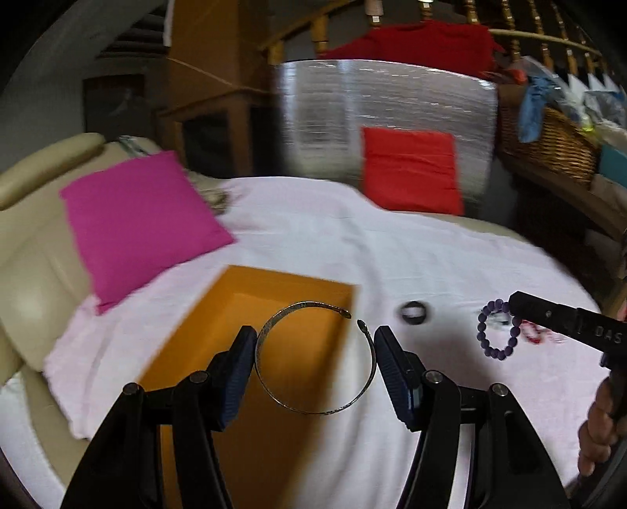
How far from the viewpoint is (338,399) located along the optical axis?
0.24 m

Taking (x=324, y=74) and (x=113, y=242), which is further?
(x=324, y=74)

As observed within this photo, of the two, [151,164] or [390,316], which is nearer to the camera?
[390,316]

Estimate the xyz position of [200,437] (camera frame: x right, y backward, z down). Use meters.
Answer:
(-0.030, -0.047, 0.045)

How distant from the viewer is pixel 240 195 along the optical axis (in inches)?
26.95

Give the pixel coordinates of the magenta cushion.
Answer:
[137, 223]

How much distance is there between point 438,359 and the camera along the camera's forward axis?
266mm

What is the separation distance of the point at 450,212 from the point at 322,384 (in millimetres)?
808

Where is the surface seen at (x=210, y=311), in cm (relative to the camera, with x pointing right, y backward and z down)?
(-14.8, -32.1, 6.1)

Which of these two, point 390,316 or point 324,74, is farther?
point 324,74

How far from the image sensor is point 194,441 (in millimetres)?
45

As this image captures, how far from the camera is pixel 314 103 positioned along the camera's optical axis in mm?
878

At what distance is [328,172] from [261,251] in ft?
2.30

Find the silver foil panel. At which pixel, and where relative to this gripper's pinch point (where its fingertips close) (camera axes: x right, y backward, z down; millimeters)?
(388, 118), offset (324, -716, -680)

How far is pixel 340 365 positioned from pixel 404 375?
8.52 inches

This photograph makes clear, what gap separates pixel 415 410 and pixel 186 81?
1212mm

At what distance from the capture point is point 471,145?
0.79 m

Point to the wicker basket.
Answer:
[549, 145]

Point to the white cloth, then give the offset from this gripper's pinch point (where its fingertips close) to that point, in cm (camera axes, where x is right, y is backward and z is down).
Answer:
(392, 255), offset (16.6, -35.0, -6.3)

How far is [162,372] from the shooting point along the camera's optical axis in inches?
9.25

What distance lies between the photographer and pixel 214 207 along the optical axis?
2.041 feet

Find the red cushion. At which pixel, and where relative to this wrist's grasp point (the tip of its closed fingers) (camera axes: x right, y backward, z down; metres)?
(412, 172), offset (0.374, -0.671, -0.396)

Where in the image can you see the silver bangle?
(314, 407)
